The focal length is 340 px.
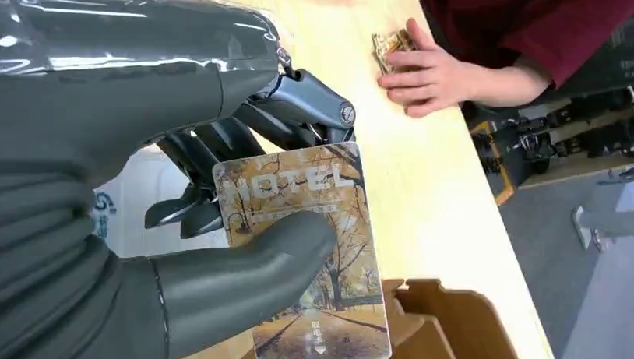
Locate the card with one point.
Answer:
(351, 263)

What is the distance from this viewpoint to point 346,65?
39.7 cm

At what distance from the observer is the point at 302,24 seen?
0.371 m

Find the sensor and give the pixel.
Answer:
[135,209]

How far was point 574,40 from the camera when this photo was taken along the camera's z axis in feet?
1.519

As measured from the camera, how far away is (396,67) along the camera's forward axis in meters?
0.432
